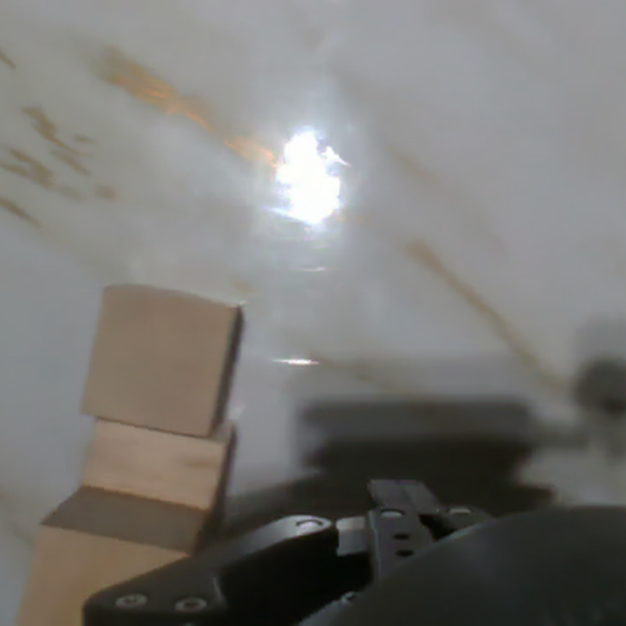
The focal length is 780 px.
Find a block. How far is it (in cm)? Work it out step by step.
Pixel: (169, 331)
Opposite edges: (95, 346), (229, 373)
Span in pixels = sqrt((229 - 95)**2 + (373 - 346)**2) = 137 px
Physical span ~ 5.0 cm
Distance from the camera = focal length * physical span / span in pixels = 780 * 5.0 / 137 = 28.5 cm
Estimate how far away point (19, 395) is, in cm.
34.1
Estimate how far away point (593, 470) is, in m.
0.330
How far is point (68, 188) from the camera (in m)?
0.337
